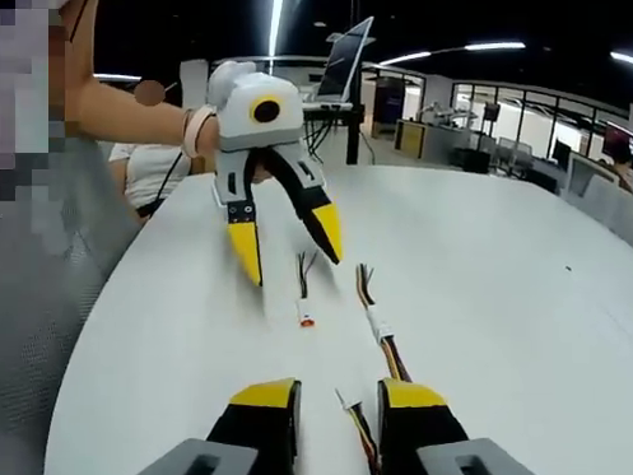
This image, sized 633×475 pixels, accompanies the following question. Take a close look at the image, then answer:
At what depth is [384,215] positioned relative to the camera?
0.378 m

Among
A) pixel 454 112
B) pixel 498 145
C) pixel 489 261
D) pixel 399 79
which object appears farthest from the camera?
pixel 399 79

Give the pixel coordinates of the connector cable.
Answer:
(377, 330)

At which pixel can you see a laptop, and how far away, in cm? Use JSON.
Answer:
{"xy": [343, 68], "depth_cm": 59.3}

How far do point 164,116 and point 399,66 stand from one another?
20.556 feet

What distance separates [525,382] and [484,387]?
1.56 inches

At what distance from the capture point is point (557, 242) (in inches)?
13.48

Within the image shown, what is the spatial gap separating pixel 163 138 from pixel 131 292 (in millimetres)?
181

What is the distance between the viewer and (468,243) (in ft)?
1.028

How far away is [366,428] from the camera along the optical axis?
0.388 ft

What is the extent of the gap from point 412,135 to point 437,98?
1904mm

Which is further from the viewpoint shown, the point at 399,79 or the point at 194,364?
the point at 399,79

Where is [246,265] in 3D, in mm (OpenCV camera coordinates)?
(-52, 20, 193)

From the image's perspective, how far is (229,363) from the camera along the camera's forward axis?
15.7cm

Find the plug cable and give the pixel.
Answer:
(305, 298)

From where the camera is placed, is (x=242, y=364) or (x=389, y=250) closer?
(x=242, y=364)

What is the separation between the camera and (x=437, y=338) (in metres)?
0.178

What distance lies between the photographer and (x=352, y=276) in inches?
9.66

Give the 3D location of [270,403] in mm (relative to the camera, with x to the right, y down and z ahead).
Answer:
(-17, 58, 81)

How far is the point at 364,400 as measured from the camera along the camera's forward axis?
0.135m
